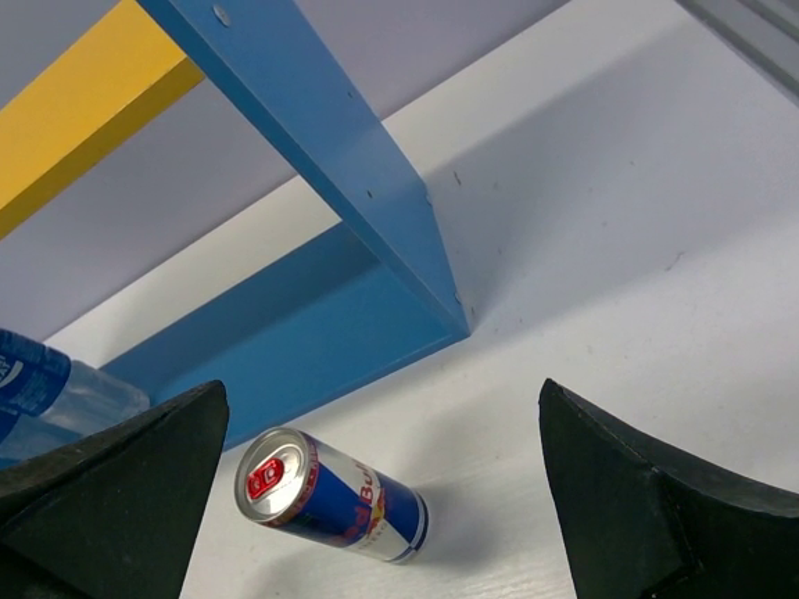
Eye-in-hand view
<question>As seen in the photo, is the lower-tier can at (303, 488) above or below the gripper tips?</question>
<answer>The lower-tier can at (303, 488) appears below the gripper tips in the photo.</answer>
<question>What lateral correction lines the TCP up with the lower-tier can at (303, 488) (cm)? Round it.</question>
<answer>Just about 4 cm left.</answer>
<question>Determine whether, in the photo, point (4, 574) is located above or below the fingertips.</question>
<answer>In the photo, point (4, 574) is below the fingertips.</answer>
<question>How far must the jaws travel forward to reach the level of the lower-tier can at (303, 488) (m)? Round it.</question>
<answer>Looks like 0.03 m.</answer>
